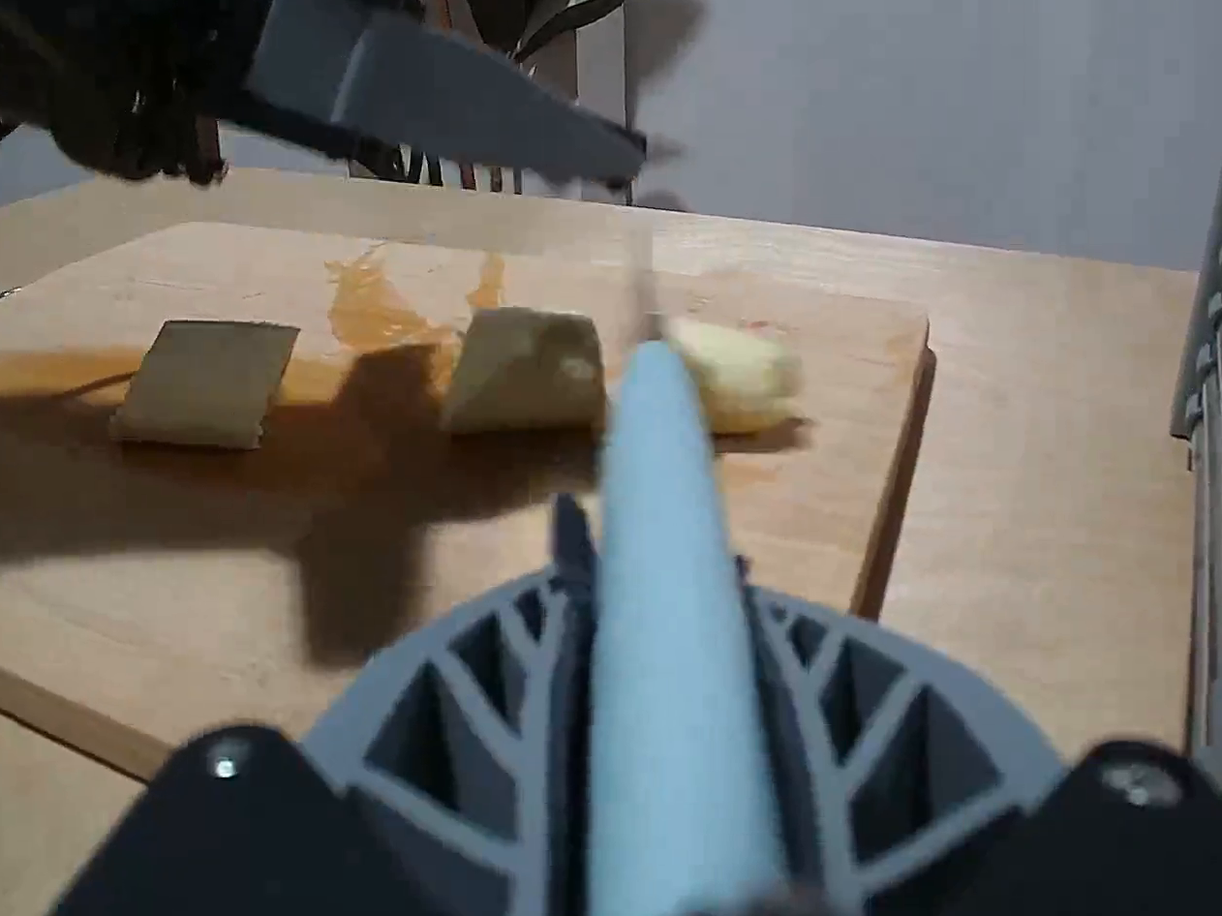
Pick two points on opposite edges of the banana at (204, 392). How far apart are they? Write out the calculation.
Actual size ≈ 3.4 cm
Opposite edges: (200, 447), (210, 319)
Apparent size = √((210 − 200)² + (447 − 319)²) = 128 px
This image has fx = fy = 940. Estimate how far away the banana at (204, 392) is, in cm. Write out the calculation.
Depth = focal length × actual size ÷ apparent size = 940 × 3.4 ÷ 128 = 25.0 cm
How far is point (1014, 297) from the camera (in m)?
0.400
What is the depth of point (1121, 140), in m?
1.272
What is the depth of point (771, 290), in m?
0.356
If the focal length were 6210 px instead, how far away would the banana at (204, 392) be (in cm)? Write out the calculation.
Depth = focal length × actual size ÷ apparent size = 6210 × 3.4 ÷ 128 = 165.0 cm
